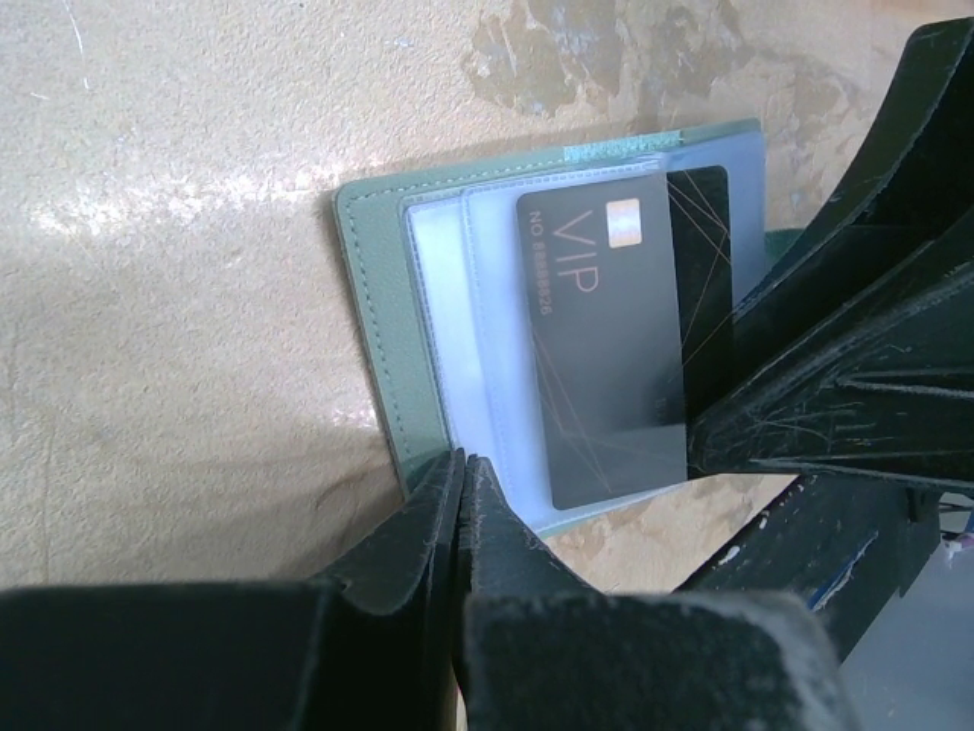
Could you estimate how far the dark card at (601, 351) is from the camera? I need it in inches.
about 5.9 inches
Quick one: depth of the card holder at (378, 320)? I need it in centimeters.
about 13.3 centimeters
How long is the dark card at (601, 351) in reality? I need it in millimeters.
about 82 millimeters
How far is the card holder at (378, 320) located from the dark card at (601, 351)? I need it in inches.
about 2.2 inches
